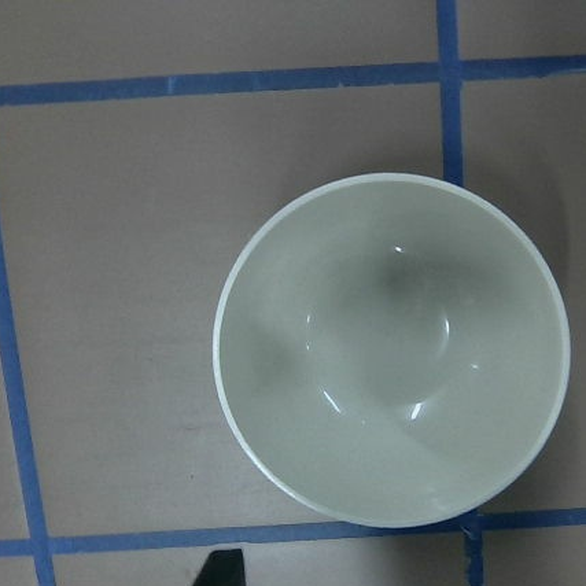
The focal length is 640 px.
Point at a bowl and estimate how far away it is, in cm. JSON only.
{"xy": [391, 350], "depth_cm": 33.9}
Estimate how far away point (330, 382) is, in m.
0.341
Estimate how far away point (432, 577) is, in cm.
35.9
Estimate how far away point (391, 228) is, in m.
0.313
